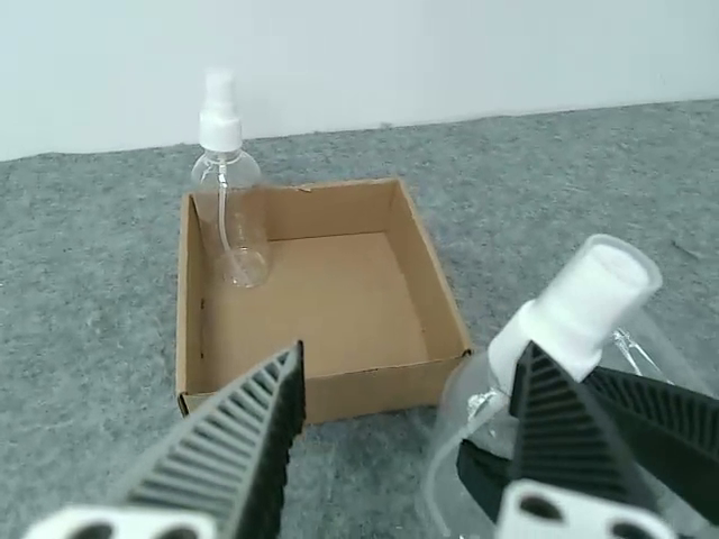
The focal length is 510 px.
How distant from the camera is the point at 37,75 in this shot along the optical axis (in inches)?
18.02

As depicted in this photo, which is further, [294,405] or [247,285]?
[247,285]

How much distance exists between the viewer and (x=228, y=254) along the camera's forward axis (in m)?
0.40

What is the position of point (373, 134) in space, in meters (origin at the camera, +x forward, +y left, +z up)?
(0.559, -0.017, 0.155)

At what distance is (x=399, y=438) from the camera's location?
12.68 inches

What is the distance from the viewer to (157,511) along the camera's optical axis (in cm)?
7.4

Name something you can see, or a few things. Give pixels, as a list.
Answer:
- bottle (573, 316)

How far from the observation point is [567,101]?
25.21 inches

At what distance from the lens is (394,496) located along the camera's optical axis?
299 millimetres

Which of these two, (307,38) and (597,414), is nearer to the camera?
(597,414)

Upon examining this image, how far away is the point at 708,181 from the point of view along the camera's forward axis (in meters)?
0.53

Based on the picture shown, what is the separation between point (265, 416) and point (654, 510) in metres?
0.07

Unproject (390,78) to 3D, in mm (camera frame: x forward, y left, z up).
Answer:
(560, -36, 217)

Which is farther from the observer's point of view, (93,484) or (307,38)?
(307,38)

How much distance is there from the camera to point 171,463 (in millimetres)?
85

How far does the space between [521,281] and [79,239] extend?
0.38 meters

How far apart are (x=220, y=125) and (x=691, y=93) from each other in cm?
64.6

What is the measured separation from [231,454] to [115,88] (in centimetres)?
49.9
